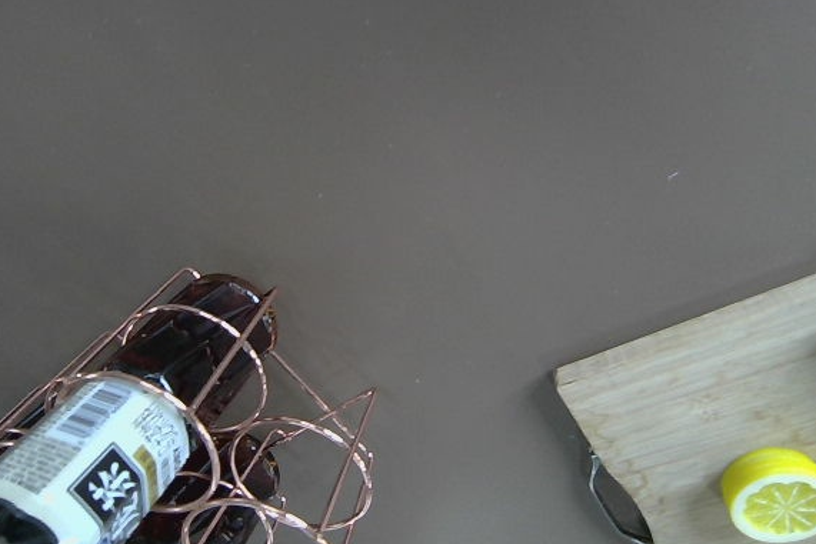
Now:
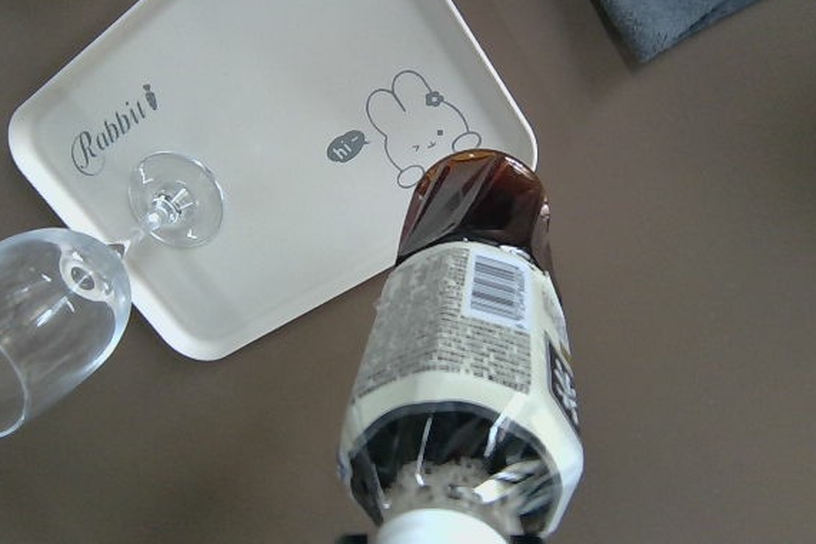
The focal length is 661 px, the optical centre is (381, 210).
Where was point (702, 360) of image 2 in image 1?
[364, 76]
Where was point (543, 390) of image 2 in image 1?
moved
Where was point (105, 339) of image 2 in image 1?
out of view
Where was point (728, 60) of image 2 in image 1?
out of view
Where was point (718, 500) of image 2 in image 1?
[417, 271]
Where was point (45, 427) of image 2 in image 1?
out of view
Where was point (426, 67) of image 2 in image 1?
out of view
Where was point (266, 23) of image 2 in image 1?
out of view
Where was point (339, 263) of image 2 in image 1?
out of view
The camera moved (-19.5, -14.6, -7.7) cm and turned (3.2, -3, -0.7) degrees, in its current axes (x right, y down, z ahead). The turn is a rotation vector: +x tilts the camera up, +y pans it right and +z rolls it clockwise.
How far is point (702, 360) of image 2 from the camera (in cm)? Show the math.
Match in image 1: (364, 76)
Lens distortion: small
Corrected for the turn = (364, 76) rotated by (-3.2, 3, 0.7) degrees = (400, 114)
Parallax in x = 400 - 702 = -302 px
Pixels from centre = 400 - 381 = 19 px
Depth = (focal length * move right - pixels from centre * move ahead) / parallax = (661 * (-19.5) - 19 * (-7.7)) / (-302) = (-12889.5 - (-146.3)) / (-302) = -12743.2 / (-302) = 42.2 cm
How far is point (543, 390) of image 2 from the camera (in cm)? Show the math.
Match in image 1: it moved, so can't triangulate
Depth by eye ~ 16.3 cm
